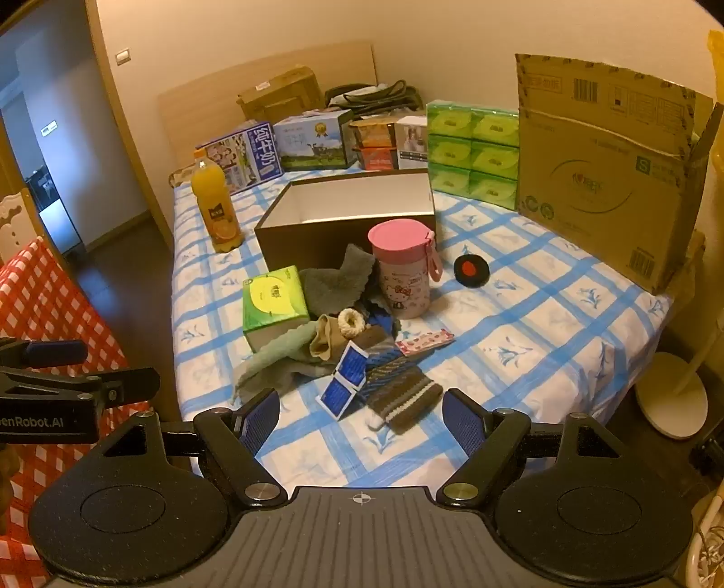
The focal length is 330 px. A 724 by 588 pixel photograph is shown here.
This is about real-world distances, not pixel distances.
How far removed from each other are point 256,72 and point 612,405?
2113 mm

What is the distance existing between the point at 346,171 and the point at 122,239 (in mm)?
2498

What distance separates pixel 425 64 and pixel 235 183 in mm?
1193

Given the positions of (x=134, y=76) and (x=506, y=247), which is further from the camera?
(x=134, y=76)

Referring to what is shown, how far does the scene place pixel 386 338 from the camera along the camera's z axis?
482 mm

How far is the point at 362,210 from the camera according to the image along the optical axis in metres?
0.818

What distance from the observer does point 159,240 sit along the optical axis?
2204 mm

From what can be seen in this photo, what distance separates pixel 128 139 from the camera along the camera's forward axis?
1.405m

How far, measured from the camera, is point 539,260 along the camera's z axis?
0.603 meters

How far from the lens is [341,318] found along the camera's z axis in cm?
48.5

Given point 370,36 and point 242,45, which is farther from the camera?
point 370,36

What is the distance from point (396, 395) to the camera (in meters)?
0.417

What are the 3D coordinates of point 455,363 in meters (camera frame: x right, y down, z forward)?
(0.136, 0.072, 0.467)

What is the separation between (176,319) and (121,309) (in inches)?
58.46

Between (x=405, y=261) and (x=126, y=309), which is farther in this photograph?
(x=126, y=309)

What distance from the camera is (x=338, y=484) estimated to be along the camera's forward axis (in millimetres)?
360

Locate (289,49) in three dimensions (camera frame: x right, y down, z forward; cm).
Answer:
(-41.7, -155.6, 152.1)

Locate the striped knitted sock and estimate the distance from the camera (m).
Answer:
(403, 398), 0.414 m
